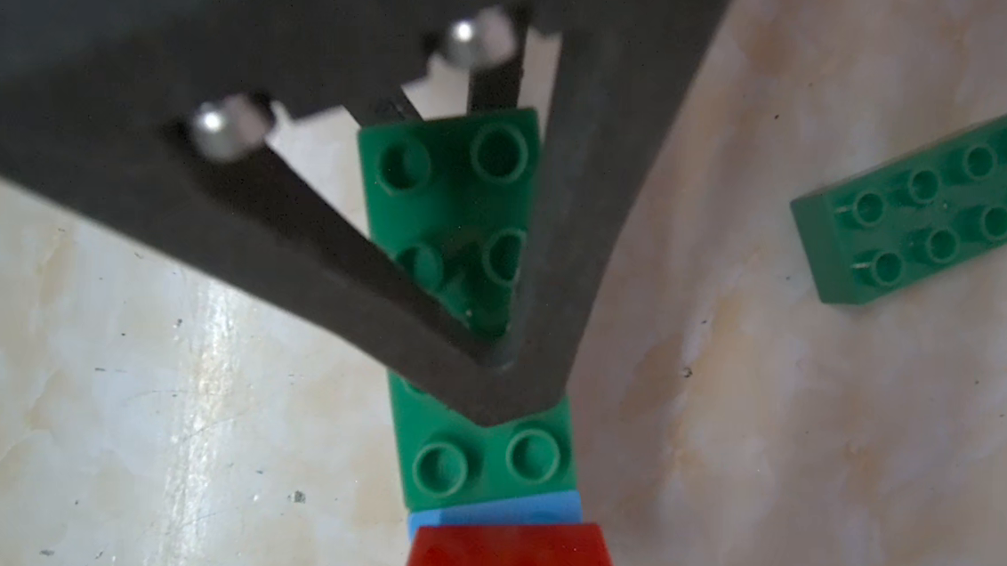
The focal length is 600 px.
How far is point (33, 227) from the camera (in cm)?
17.4
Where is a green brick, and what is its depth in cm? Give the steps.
Position in the image: (962, 195)
Opposite edges: (910, 154), (955, 264)
Size in pixels = √((955 - 910)² + (264 - 154)²) = 119 px
True size ≈ 3.1 cm
Depth = focal length · true size / size in pixels = 600 · 3.1 / 119 = 15.6 cm
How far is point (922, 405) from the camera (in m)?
0.19
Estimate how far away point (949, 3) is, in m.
0.18
